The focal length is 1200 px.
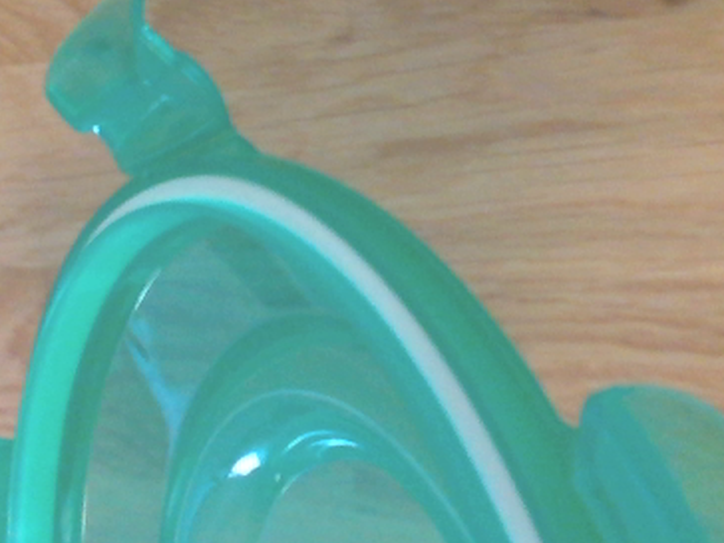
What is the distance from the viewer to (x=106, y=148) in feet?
0.923

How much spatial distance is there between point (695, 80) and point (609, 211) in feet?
0.091

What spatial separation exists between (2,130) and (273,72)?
0.085m

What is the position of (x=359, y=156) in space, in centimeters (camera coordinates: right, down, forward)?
(-0.1, -2.4, 24.6)

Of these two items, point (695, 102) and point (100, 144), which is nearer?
point (695, 102)

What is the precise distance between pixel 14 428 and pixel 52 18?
108 millimetres

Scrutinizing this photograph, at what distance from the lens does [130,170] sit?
0.275 meters

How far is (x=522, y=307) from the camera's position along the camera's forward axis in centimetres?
23.4

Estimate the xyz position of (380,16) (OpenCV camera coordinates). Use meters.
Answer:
(0.004, -0.050, 0.237)

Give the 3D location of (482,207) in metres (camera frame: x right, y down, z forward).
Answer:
(0.023, -0.012, 0.234)

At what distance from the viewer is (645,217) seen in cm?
21.8

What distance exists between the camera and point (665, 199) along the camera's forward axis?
215 millimetres

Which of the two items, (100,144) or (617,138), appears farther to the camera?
(100,144)

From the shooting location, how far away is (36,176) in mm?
295

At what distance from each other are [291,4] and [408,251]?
2.23 inches

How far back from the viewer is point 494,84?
22.7 cm

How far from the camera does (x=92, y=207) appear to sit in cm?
28.8

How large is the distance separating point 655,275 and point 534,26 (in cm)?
5.0

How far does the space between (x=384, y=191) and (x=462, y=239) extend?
19 mm

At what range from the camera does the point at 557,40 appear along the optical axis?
219 millimetres
